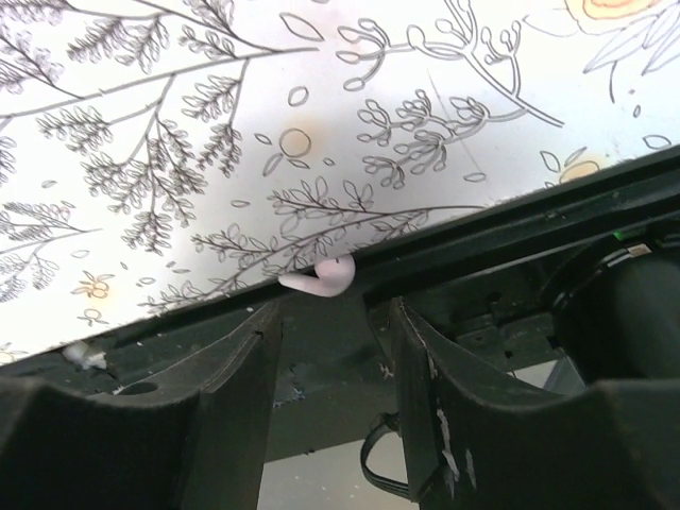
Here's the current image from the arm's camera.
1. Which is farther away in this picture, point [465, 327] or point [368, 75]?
point [465, 327]
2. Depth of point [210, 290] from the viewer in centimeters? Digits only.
15.9
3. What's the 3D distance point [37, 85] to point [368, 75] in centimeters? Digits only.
8.8
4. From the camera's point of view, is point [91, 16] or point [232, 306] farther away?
point [232, 306]
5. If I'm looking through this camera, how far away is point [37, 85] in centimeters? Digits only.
11.0
